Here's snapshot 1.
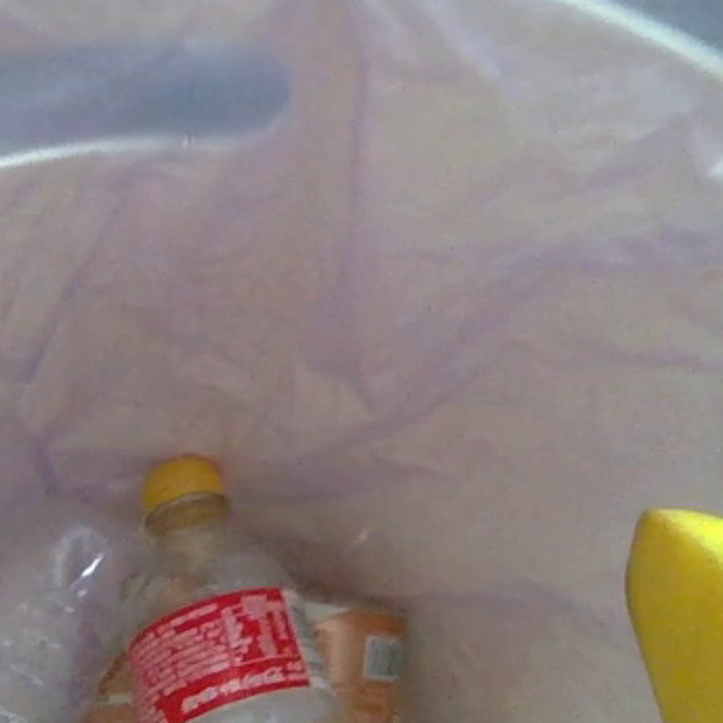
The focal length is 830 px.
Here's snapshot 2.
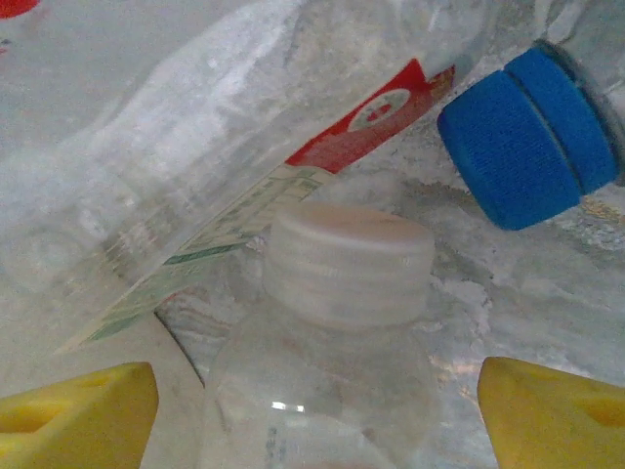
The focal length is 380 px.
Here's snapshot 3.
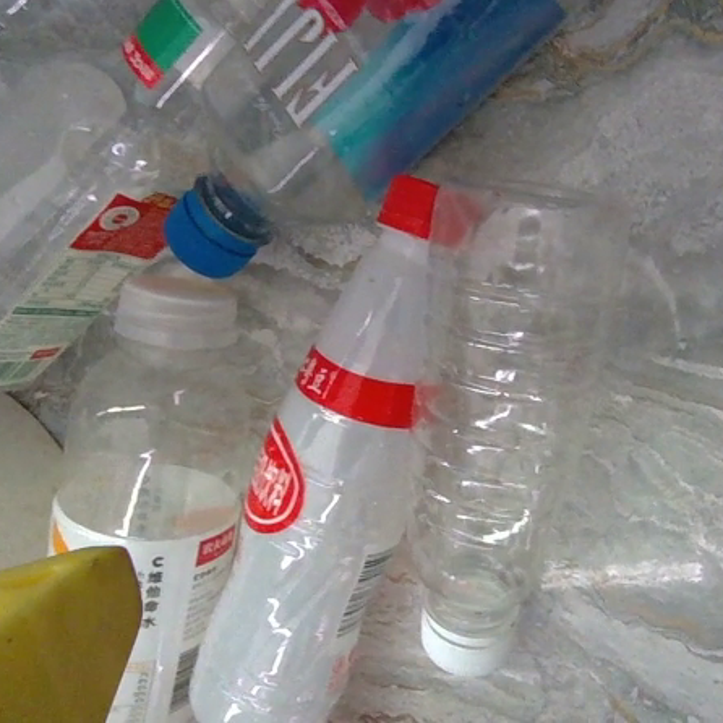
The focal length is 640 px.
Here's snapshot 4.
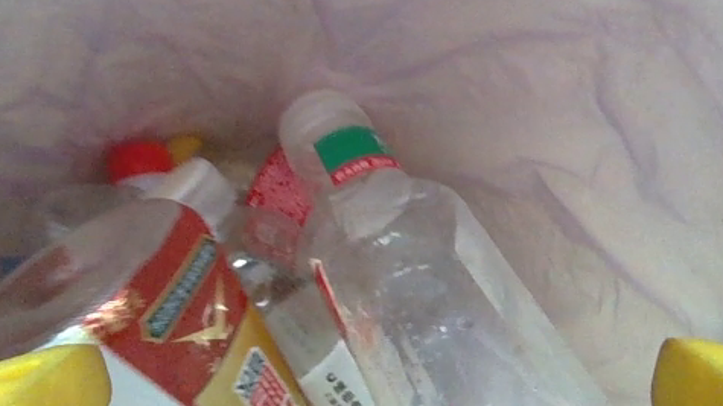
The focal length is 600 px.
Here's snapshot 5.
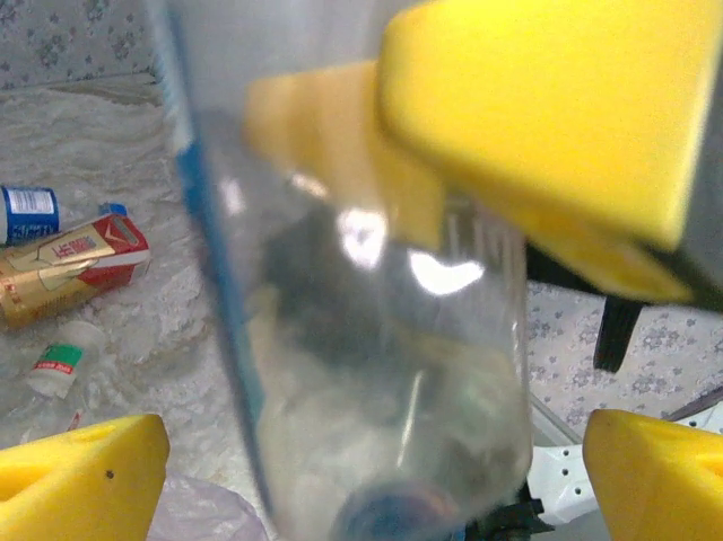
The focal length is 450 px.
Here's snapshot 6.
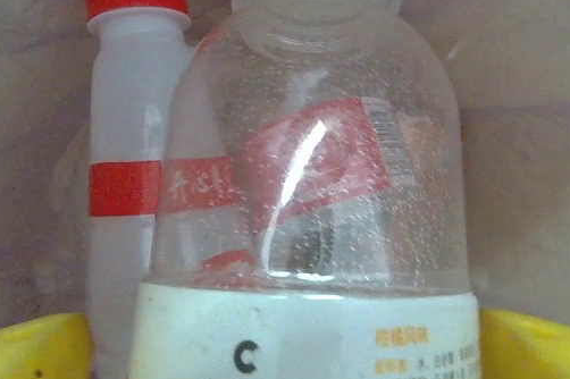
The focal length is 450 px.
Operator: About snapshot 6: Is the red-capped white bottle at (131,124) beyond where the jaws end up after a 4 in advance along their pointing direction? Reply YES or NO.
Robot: NO
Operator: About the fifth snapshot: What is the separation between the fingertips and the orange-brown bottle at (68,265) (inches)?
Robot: 16.1
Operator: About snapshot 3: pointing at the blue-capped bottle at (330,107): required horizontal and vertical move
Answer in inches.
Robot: left by 1.3 and up by 2.1
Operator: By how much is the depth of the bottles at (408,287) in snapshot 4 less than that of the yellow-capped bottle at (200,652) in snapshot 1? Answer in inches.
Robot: 1.5
